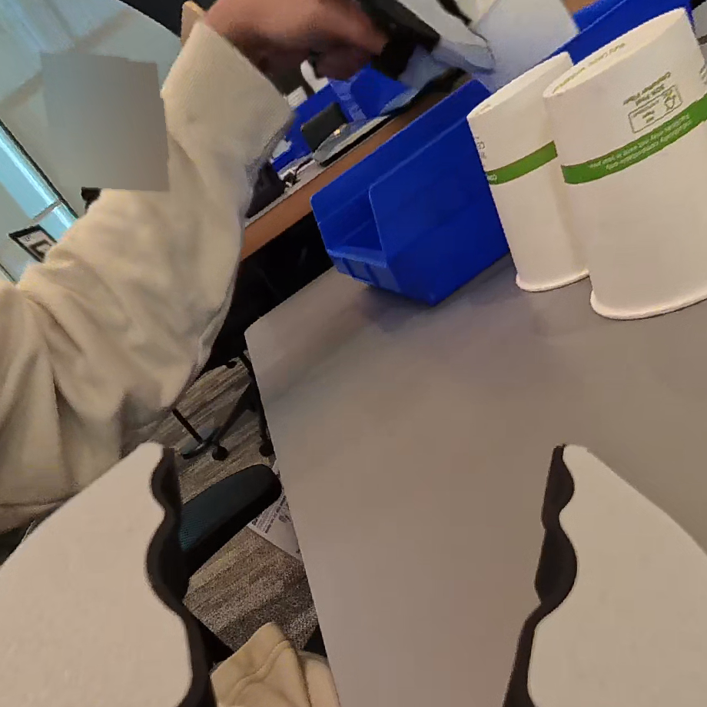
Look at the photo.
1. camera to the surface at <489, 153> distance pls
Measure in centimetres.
40.3 cm.
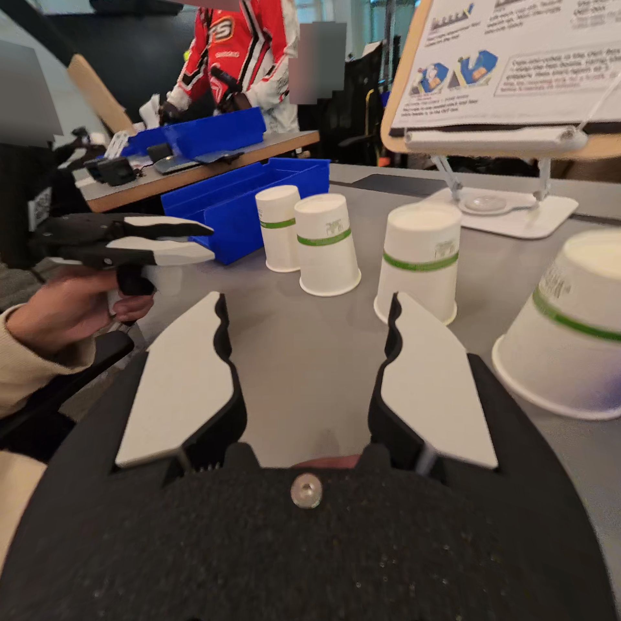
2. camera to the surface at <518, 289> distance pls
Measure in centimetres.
29.9 cm.
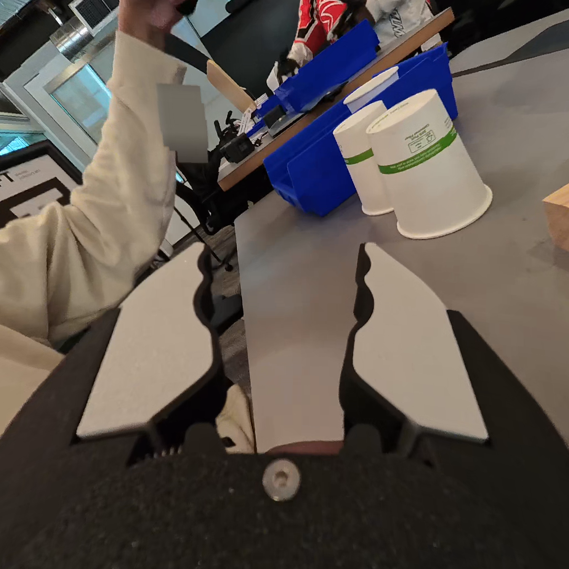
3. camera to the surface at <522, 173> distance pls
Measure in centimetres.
27.8 cm.
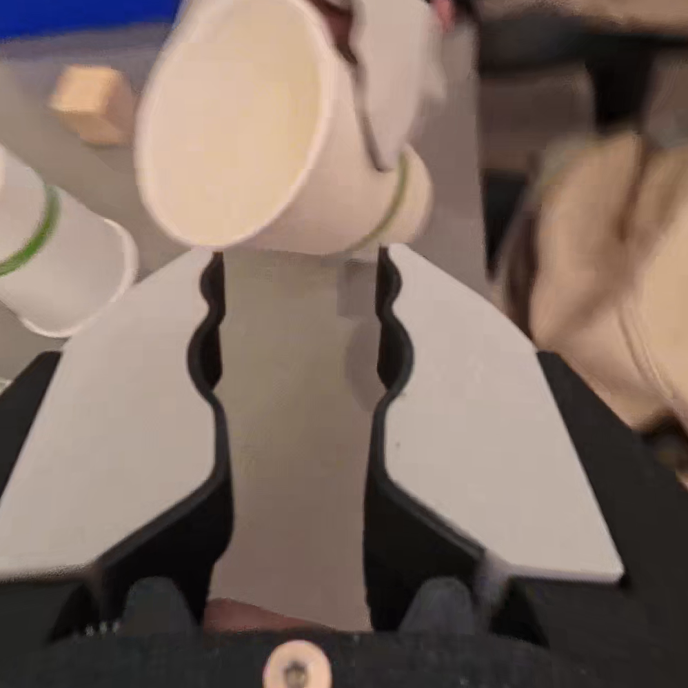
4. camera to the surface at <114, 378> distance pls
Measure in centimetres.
8.5 cm.
